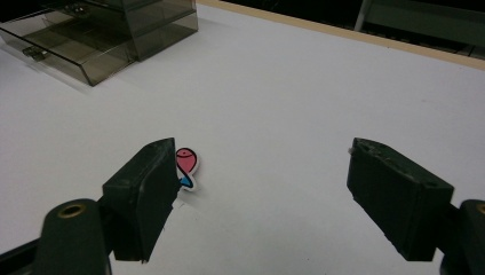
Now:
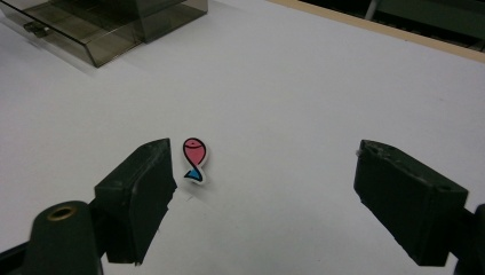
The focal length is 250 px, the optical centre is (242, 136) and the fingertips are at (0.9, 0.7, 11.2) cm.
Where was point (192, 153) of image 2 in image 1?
[183, 162]
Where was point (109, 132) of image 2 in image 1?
[104, 145]
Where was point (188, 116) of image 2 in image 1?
[179, 127]
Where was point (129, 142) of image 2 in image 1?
[123, 153]
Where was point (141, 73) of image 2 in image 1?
[134, 90]
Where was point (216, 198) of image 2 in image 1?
[207, 204]
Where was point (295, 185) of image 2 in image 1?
[285, 187]
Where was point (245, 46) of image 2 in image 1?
[235, 60]
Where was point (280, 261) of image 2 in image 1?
[270, 262]
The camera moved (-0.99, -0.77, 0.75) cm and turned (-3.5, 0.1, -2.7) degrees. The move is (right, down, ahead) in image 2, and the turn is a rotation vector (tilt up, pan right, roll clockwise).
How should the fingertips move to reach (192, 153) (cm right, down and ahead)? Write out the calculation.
Same point in image 1: (183, 162)
Lens distortion: small
Without the rotation = (183, 162) rotated by (3.5, -0.1, 2.7) degrees = (182, 144)
Parallax in x = 182 − 192 = -10 px
Pixels from centre = 182 − 242 = -60 px
Depth = (focal length × move right − pixels from centre × move ahead) ÷ parallax = (250 × (-0.99) − (-60) × 0.75) ÷ (-10) = (-247.5 − (-45)) ÷ (-10) = -202.5 ÷ (-10) = 20.2 cm
Right of the camera = (x − centre x) × depth ÷ focal length = (192 − 242) × 20.2 ÷ 250 = -4.0 cm
Down from the camera = (y − centre y) × depth ÷ focal length = (153 − 136) × 20.2 ÷ 250 = 1.4 cm
Offset = (right, down, depth) − fingertips = (-4.0, 1.4, 20.2) − (0.9, 0.7, 11.2) = (-4.9, 0.7, 9.0) cm
If I closed now, would that point be between the fingertips? no
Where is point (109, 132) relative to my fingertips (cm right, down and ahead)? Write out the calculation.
Same point in image 1: (104, 145)
Lens distortion: small
Without the rotation = (104, 145) rotated by (3.5, -0.1, 2.7) degrees = (103, 123)
Parallax in y = 123 − 132 = -9 px, too small to triangulate
Depth ≈ 23.2 cm
Right of the camera ≈ -12.5 cm
Down from the camera ≈ -0.4 cm
Offset = (right, down, depth) − fingertips = (-12.5, -0.4, 23.2) − (0.9, 0.7, 11.2) = (-13.4, -1.1, 12.0) cm
If I closed now, would that point be between the fingertips? no
